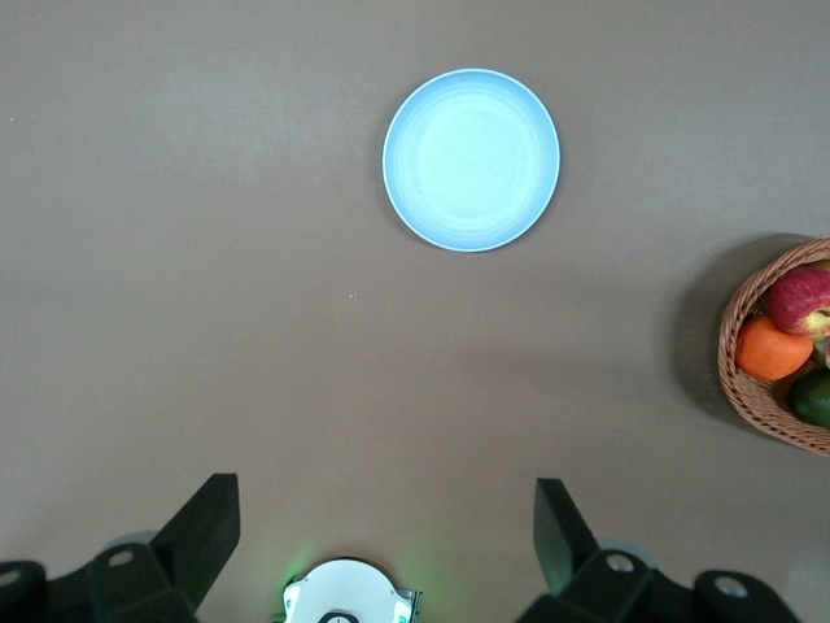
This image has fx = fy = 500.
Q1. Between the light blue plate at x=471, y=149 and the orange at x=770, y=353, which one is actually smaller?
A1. The orange

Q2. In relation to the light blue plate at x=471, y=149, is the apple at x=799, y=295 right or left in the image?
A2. Right

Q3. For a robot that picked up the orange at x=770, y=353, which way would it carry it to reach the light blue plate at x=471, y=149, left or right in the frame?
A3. Left

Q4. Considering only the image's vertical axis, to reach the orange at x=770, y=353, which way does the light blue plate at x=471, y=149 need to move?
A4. Down

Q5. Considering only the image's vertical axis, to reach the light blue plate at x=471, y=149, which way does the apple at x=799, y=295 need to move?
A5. Up

